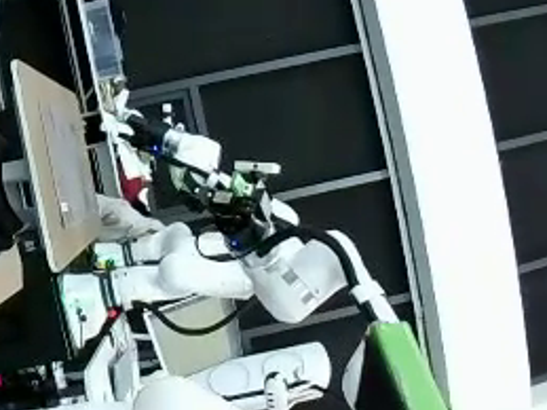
1. Which sits further from the lens, the surface at x=495, y=77 or the surface at x=311, y=258?
the surface at x=495, y=77
2. Which sits further from the lens, the surface at x=102, y=218 or the surface at x=53, y=161?
the surface at x=102, y=218
3. Which sits further from the lens, the surface at x=267, y=233 or the surface at x=256, y=68?
the surface at x=256, y=68
4. How far does the surface at x=64, y=30 lie from the point of view of this shot? Round it.
roughly 5.1 meters
5. What is the Euclidean distance between the surface at x=495, y=77 and the surface at x=256, y=68? Round it.
roughly 1.6 meters
6. The surface at x=267, y=233 to the surface at x=102, y=218, how far? Round it.
roughly 2.0 meters
